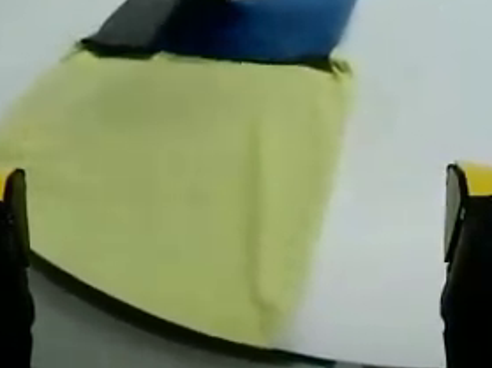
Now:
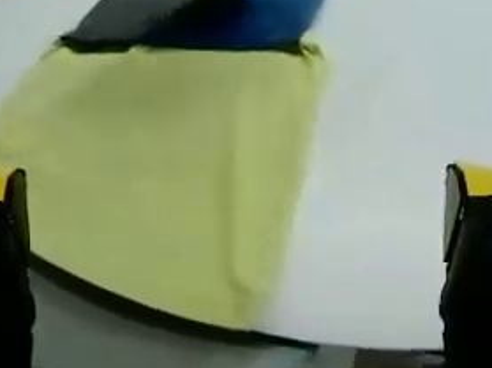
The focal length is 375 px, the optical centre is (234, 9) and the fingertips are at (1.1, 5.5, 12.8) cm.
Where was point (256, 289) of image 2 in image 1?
[282, 306]
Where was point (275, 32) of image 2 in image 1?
[302, 46]
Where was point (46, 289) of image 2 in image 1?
[65, 301]
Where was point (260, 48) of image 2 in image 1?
[286, 62]
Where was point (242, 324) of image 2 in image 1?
[266, 342]
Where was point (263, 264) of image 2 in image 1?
[289, 281]
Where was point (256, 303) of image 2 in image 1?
[282, 321]
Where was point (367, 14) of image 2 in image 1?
[394, 31]
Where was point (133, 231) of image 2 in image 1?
[154, 244]
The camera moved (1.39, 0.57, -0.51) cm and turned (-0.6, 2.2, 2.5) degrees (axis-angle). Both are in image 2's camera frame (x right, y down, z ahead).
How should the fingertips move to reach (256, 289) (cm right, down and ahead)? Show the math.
In image 1: (282, 306)
Lens distortion: too large to triangulate
Depth by eye ≈ 16.0 cm
Right of the camera ≈ 1.2 cm
Down from the camera ≈ 15.2 cm
Offset = (right, down, depth) - fingertips = (1.2, 15.2, 16.0) - (1.1, 5.5, 12.8) = (0.1, 9.7, 3.2) cm
Between the fingers? no
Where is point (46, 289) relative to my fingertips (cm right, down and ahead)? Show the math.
In image 1: (65, 301)
Lens distortion: too large to triangulate
Depth by eye ≈ 18.3 cm
Right of the camera ≈ -13.3 cm
Down from the camera ≈ 19.8 cm
Offset = (right, down, depth) - fingertips = (-13.3, 19.8, 18.3) - (1.1, 5.5, 12.8) = (-14.4, 14.3, 5.5) cm
Between the fingers? no
